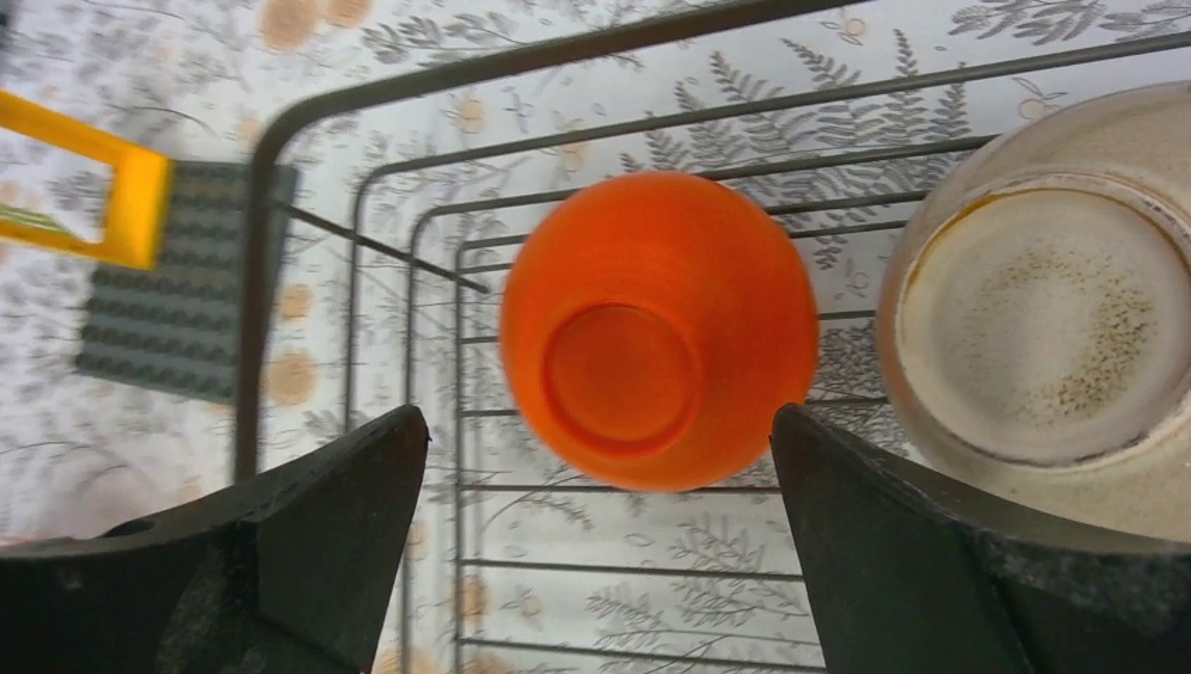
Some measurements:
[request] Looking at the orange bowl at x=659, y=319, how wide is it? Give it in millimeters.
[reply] 99 mm.
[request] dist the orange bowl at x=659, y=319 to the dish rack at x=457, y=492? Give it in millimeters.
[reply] 156 mm.
